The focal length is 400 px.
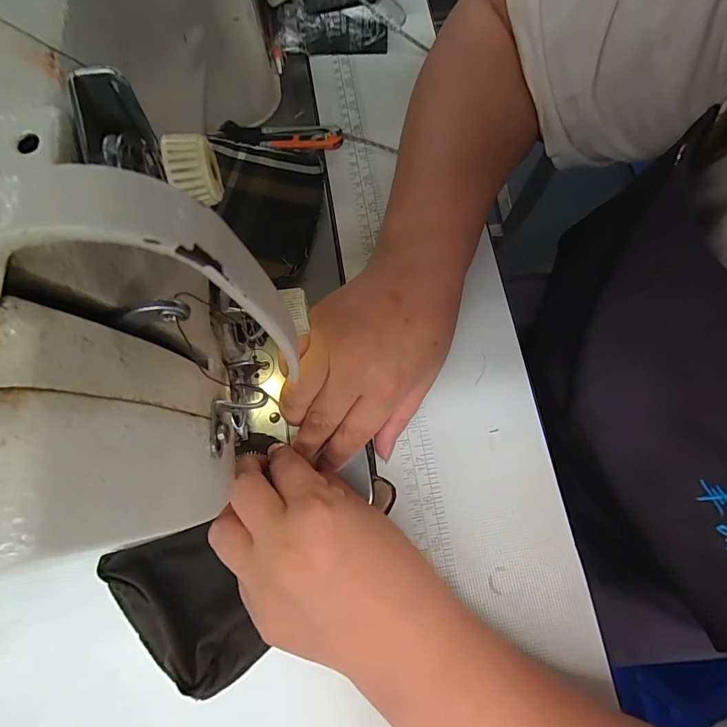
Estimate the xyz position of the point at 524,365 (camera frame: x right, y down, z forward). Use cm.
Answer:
(11.4, 0.1, 28.8)

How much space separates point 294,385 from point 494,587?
17.8 centimetres

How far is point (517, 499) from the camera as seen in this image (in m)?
0.27

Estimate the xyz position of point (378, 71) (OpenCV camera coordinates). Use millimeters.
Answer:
(13, -260, 357)

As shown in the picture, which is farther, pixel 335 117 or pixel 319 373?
pixel 335 117

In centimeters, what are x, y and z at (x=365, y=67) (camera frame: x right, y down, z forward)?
(0.2, -26.3, 35.7)

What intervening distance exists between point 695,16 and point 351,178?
0.709 ft

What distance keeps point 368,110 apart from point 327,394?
26.3 centimetres

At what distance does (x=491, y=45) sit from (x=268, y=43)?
181 millimetres

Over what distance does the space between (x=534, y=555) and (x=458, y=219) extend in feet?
0.72

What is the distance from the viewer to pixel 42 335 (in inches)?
2.82

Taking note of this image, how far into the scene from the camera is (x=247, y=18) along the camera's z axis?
0.910ft

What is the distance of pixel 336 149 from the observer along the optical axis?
0.33 m

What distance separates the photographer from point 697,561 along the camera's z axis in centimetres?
22.3

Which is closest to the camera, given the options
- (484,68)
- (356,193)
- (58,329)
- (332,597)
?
(58,329)

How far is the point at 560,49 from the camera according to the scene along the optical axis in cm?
24.4

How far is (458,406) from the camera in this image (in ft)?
0.93

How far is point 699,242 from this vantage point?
213 mm

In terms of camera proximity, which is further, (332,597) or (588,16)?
(588,16)

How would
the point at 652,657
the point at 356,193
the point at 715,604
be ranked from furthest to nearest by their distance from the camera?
the point at 652,657
the point at 356,193
the point at 715,604

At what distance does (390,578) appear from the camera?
188 millimetres

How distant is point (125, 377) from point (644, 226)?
0.28 m
